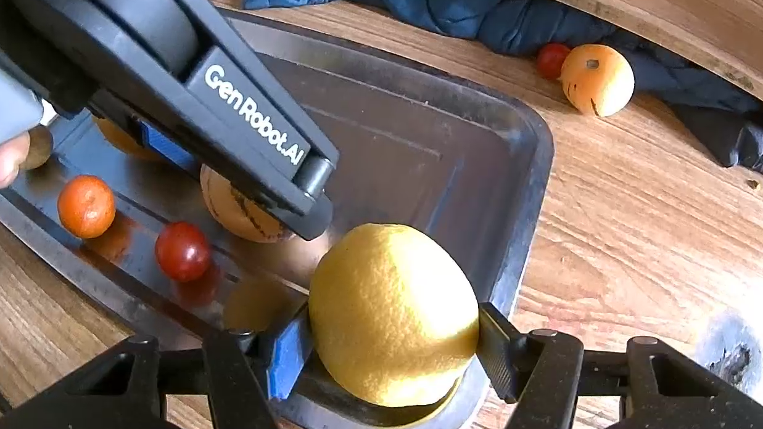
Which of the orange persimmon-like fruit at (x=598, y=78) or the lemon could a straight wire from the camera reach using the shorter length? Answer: the lemon
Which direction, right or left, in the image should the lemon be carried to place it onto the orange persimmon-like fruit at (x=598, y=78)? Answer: right
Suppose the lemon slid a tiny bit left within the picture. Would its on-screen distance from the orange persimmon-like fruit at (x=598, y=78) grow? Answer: yes
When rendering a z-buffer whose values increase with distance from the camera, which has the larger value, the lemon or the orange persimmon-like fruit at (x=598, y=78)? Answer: the orange persimmon-like fruit
